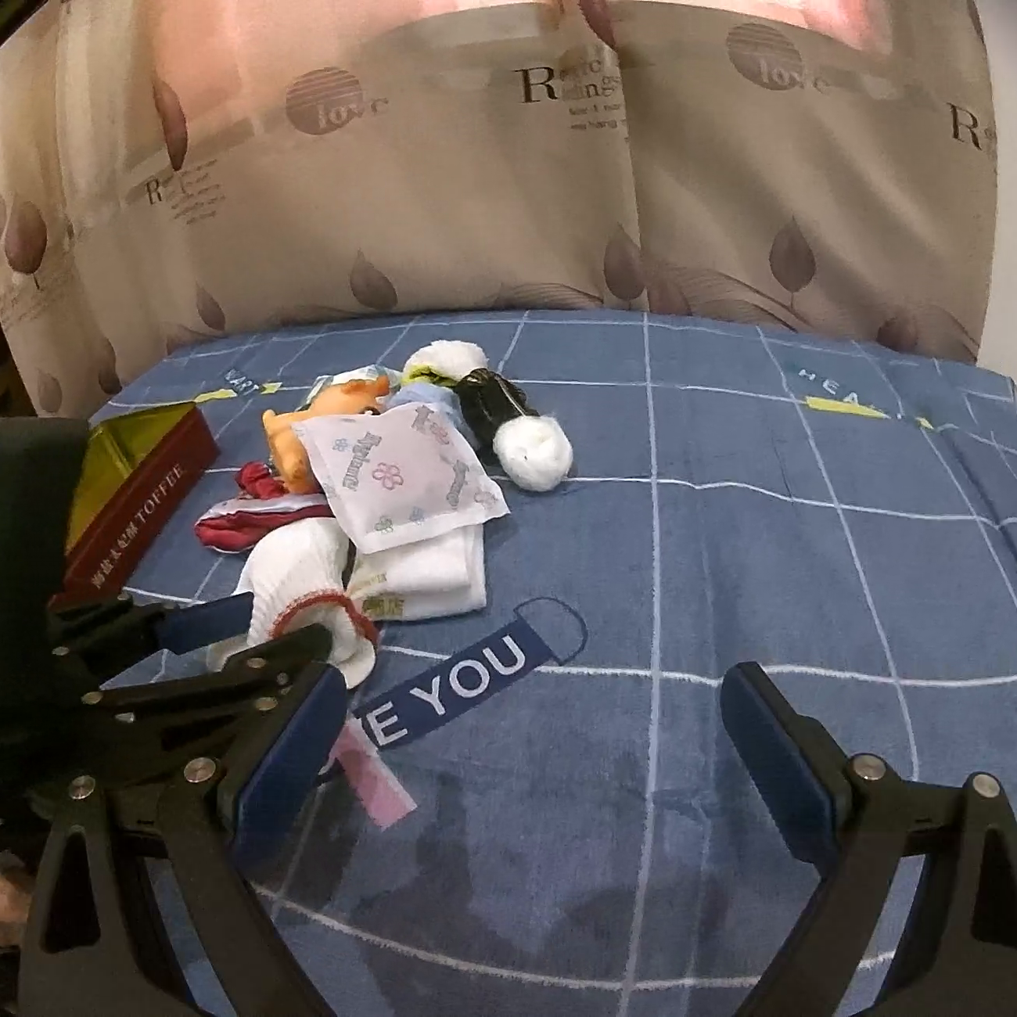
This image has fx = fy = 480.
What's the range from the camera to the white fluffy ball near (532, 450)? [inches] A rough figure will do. Close to 10 in.
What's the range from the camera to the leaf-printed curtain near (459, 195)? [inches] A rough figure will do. Close to 16 in.
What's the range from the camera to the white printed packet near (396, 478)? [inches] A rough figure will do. Close to 8 in.
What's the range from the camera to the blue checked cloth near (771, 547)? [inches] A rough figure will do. Close to 9 in.
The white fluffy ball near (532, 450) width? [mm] 41 mm wide.
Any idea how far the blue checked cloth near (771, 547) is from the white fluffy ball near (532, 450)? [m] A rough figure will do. That's roughly 0.14 m.
